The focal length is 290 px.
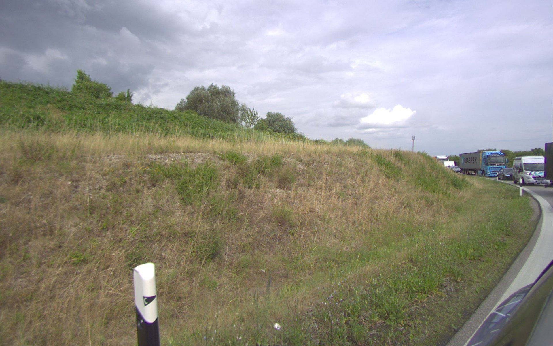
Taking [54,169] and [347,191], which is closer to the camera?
[54,169]

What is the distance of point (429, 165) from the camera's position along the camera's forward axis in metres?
21.4

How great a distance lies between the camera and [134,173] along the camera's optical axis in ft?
20.4

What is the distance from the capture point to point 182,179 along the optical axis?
6474 millimetres

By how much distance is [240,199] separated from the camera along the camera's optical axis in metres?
6.86

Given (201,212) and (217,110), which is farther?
(217,110)

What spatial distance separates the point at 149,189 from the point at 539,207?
578 inches

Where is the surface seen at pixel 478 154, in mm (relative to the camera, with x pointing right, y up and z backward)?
(34879, 2534, -48572)

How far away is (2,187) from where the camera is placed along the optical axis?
465cm

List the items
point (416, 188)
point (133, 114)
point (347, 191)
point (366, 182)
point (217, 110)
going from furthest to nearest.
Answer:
point (217, 110) > point (133, 114) > point (416, 188) > point (366, 182) > point (347, 191)

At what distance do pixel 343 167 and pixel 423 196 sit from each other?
426cm

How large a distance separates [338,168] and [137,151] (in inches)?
288

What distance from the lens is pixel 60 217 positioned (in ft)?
15.1

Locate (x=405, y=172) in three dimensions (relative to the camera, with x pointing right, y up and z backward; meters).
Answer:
(7.54, -0.15, -16.21)

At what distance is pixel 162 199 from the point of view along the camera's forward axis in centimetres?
571

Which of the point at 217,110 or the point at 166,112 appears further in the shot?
the point at 217,110

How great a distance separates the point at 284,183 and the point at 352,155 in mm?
7360

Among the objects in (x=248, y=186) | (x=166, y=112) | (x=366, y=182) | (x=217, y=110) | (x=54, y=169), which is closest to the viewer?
(x=54, y=169)

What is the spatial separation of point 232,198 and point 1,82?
1870 cm

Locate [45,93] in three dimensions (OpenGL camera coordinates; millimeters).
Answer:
(-14066, 4563, -17726)

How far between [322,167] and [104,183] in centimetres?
709

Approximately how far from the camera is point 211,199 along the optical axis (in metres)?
6.31

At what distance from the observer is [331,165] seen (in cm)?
1129
